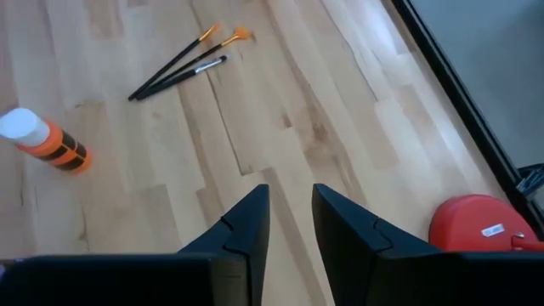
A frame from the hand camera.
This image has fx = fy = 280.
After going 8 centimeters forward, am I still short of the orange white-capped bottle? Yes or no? Yes.
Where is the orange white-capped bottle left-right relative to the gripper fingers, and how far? Seen from the wrist camera, the orange white-capped bottle is offset from the fingertips by 20.5 centimeters left.
